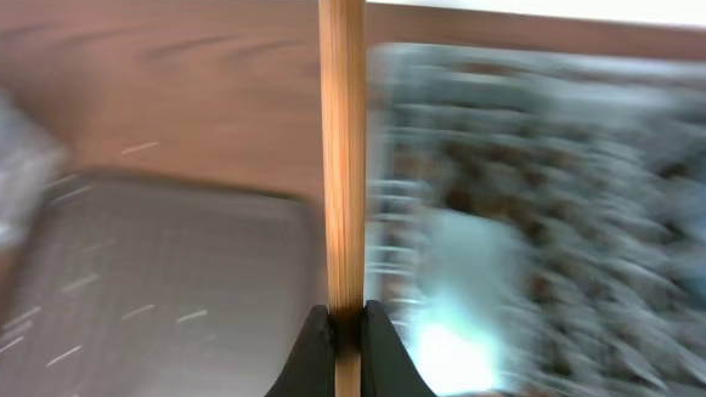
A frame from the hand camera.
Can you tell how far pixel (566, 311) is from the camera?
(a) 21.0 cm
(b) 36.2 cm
(b)
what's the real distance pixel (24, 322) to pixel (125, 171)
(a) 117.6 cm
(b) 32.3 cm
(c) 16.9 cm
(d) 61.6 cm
(c)
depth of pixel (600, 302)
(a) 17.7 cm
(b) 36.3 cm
(b)
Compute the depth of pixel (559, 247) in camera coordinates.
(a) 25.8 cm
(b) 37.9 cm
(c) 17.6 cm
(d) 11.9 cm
(b)
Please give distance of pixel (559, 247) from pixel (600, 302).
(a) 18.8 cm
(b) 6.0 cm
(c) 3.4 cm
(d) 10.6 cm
(b)
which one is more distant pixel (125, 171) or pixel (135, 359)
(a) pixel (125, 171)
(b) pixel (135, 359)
(a)
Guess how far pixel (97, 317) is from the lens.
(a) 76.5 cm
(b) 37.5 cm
(b)
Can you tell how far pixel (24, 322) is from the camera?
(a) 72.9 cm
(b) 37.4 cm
(b)
